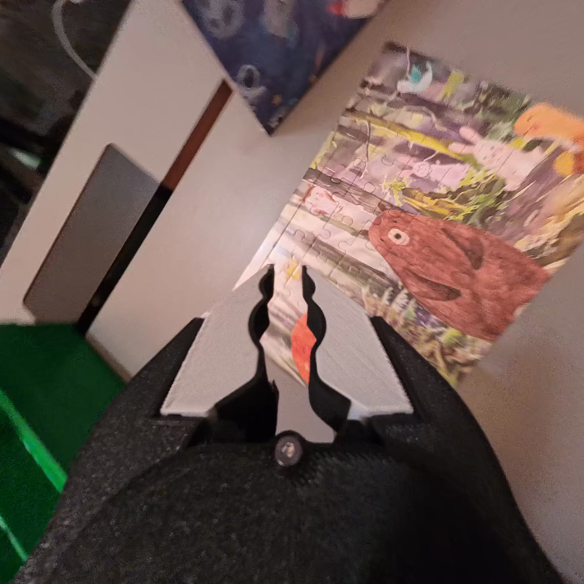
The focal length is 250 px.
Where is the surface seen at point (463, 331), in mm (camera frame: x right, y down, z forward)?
(143, 33, 204)

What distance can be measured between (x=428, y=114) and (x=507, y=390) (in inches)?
9.33

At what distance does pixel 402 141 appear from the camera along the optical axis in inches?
8.40

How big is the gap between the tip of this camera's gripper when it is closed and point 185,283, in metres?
0.17

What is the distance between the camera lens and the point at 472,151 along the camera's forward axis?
0.656 ft

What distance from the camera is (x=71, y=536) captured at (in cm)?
4.3

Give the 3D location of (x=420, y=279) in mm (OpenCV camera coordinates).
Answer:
(111, -11, 212)

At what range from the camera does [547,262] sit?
0.620ft

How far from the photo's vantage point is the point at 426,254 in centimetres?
21.1

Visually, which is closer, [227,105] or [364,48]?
[364,48]

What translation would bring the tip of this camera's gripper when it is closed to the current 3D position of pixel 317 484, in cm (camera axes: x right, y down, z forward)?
(0.5, 5.1, -10.6)

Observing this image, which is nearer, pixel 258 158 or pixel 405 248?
pixel 405 248

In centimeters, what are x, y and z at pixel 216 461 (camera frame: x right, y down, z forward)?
(-1.5, 3.4, 5.0)

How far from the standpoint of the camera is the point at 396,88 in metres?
0.21

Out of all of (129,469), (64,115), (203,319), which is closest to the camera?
(129,469)

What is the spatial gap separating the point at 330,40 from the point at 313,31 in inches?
0.87

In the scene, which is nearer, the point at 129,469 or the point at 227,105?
the point at 129,469

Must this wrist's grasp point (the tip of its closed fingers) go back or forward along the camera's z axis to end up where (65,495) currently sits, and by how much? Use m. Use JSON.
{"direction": "back", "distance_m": 0.104}

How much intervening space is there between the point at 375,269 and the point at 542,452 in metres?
0.19

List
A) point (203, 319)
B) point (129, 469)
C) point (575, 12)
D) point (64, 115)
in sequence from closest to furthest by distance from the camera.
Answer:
point (129, 469), point (203, 319), point (575, 12), point (64, 115)

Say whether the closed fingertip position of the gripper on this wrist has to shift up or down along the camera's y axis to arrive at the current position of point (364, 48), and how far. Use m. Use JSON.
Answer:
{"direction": "up", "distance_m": 0.204}

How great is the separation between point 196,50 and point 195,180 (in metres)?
0.14

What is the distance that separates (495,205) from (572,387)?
15.1 cm

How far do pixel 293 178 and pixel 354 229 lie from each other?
79 millimetres

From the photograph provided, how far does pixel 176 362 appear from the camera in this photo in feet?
0.25

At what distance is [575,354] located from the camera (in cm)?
18.6

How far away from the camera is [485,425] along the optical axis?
0.661 ft
